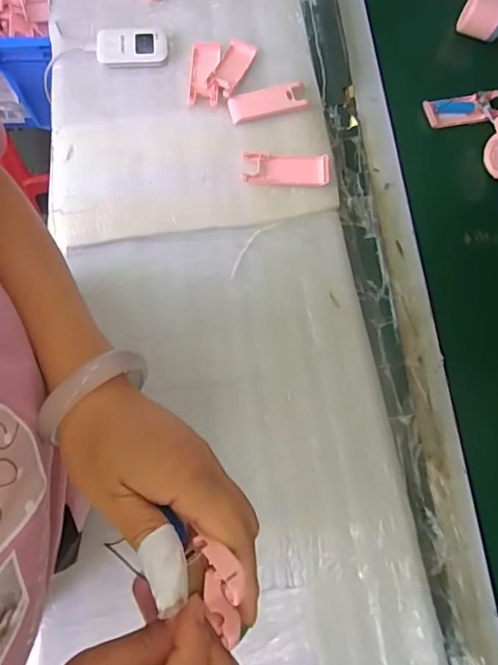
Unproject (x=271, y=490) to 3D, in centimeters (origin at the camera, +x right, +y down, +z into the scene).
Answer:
(1.9, 15.5, 52.3)

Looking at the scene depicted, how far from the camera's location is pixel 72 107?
1.892 feet

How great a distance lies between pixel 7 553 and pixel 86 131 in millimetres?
493

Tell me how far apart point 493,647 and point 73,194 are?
625mm

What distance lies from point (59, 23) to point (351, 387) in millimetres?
622

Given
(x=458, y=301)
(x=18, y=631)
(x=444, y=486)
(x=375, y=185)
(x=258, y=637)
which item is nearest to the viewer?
(x=18, y=631)

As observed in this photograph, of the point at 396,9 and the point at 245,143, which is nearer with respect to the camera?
the point at 245,143

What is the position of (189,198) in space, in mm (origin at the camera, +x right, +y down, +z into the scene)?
(-73, -165, 565)

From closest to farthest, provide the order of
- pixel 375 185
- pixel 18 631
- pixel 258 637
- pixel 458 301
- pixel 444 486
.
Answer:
pixel 18 631, pixel 258 637, pixel 444 486, pixel 375 185, pixel 458 301

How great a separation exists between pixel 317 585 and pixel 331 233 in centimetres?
36.7

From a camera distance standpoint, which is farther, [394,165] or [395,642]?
[394,165]

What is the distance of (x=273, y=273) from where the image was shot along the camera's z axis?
0.57m

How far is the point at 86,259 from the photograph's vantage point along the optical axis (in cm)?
54.7

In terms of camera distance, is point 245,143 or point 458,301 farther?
point 458,301

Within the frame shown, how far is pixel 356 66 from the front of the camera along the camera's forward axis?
0.63m

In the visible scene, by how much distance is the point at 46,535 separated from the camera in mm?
278

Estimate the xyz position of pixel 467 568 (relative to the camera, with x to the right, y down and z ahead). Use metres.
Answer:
(0.206, 0.221, 0.530)

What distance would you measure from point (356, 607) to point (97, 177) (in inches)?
20.78

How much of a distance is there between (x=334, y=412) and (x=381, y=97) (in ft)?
1.38

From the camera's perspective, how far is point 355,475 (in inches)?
20.79

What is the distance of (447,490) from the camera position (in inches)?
21.48

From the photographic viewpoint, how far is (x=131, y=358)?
0.924 ft

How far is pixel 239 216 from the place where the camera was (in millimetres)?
570
